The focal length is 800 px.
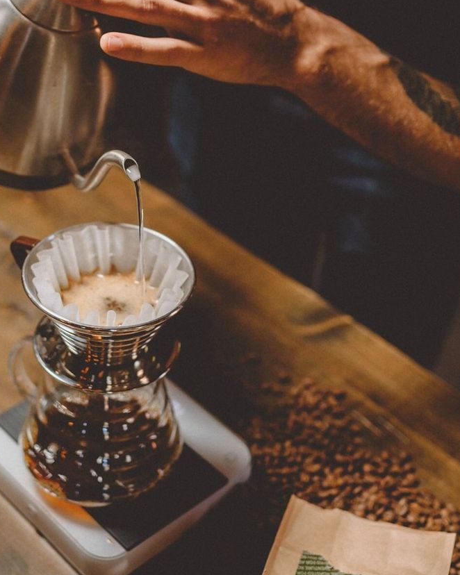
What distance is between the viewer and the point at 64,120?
2.87 feet

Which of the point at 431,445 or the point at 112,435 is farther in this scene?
the point at 431,445

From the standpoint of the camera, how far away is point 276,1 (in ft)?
3.34

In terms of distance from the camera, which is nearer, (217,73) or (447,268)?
(217,73)

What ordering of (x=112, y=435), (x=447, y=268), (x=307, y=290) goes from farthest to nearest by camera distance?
(x=447, y=268), (x=307, y=290), (x=112, y=435)

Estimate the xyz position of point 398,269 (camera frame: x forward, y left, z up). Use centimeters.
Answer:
(154, -32, 4)

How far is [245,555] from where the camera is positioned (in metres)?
0.96

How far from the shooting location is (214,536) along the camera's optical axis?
97cm

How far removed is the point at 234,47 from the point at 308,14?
0.47 ft

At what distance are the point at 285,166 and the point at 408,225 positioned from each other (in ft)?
0.87

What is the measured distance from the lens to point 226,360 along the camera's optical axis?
118 centimetres

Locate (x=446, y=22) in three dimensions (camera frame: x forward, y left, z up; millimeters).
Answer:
(1348, -366, 449)

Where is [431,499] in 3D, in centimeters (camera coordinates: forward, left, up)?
(104, -25, -27)

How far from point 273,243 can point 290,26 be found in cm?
72

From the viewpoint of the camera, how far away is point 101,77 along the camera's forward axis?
882mm

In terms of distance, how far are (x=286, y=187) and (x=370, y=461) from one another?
26.8 inches

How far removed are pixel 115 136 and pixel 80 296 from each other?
1.00 ft

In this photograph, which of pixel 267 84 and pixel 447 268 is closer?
pixel 267 84

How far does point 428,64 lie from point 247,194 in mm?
457

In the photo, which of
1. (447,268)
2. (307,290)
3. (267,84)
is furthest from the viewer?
(447,268)

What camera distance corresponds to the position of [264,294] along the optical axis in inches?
50.5

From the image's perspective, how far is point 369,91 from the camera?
1.13 meters

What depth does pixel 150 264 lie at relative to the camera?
91 centimetres
